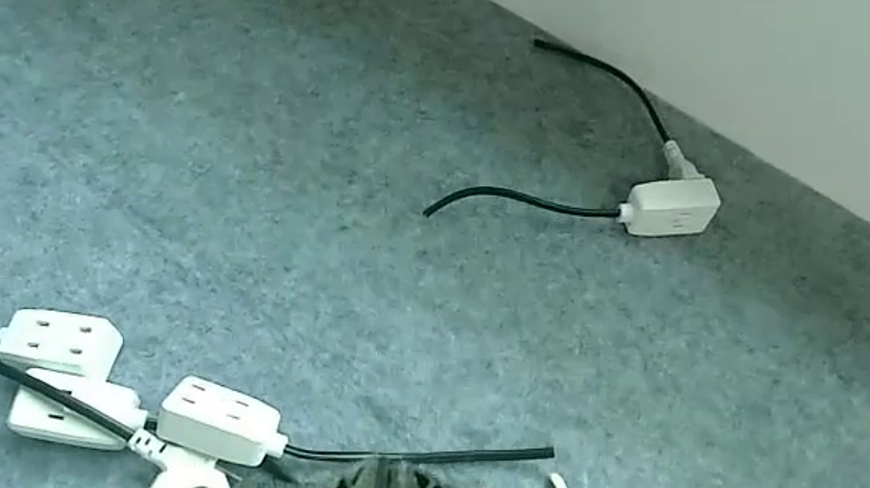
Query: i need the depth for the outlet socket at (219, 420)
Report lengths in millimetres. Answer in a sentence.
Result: The outlet socket at (219, 420) is at a depth of 292mm.
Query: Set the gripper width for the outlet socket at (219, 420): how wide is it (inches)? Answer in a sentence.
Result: The real width of the outlet socket at (219, 420) is roughly 1.2in.
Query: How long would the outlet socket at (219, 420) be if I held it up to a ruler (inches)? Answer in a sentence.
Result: Lengthwise, the outlet socket at (219, 420) comes in at around 2.2in.
